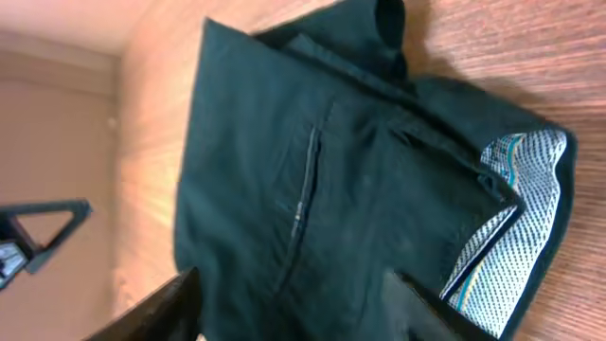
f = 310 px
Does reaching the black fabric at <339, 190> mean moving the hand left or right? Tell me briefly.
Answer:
Right, as far as I can tell.
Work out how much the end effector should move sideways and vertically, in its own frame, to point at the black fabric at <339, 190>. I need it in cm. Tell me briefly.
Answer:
Go 2.5 centimetres to the right and 2.6 centimetres down.
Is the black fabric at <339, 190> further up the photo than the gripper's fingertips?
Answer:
Yes.
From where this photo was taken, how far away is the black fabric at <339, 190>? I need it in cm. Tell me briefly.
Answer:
The depth is 20.2 centimetres.
